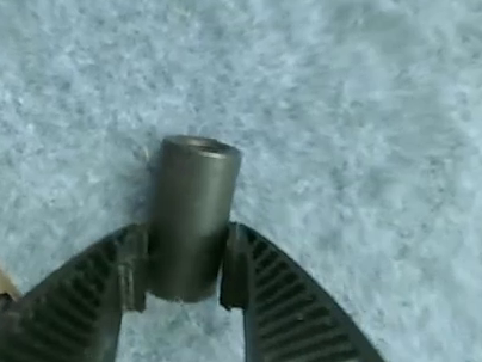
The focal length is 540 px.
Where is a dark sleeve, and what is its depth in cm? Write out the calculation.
Pixel: (192, 203)
Edge pixels: (148, 211), (226, 226)
Apparent size = sqrt((226 - 148)^2 + (226 - 211)^2) = 79 px
Real size ≈ 1.8 cm
Depth = focal length * real size / apparent size = 540 * 1.8 / 79 = 12.3 cm
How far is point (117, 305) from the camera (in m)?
0.11
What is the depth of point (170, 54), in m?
0.13
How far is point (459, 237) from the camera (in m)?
0.12
